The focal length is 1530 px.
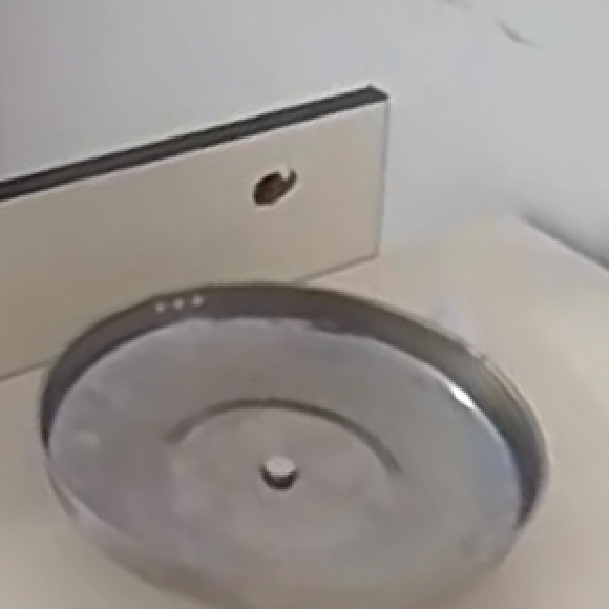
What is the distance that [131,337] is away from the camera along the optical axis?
0.642 metres

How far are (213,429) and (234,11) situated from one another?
1373 millimetres

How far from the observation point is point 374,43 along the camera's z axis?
1896 millimetres

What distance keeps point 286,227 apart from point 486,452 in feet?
0.592

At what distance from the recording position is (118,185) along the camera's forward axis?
669 millimetres

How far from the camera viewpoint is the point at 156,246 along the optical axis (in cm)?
70.0

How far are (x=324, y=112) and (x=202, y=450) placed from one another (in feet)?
0.638

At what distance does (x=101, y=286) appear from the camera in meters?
0.690

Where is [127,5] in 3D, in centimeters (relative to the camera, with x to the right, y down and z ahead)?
(-22.7, -38.5, 194.1)

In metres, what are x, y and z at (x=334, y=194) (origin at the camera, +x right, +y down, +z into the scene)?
(0.015, -0.054, 0.753)

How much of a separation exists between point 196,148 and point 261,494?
0.175 m

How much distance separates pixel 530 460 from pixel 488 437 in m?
0.021

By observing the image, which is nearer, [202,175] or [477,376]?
[477,376]

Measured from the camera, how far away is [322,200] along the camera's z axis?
0.749m

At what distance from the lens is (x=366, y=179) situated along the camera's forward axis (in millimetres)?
759

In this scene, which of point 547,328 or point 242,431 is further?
point 547,328

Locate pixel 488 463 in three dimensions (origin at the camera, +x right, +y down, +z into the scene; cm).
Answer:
(7.0, 6.0, 60.9)

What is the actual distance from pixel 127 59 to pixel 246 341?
1.398 meters

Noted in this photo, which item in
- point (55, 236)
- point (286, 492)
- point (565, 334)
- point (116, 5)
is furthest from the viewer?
point (116, 5)

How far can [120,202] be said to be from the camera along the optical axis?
2.221 feet

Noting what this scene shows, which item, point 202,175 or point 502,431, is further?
point 202,175

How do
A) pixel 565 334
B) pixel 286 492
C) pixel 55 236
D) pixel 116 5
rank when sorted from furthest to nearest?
pixel 116 5, pixel 565 334, pixel 55 236, pixel 286 492

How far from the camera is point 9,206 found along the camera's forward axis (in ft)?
2.095
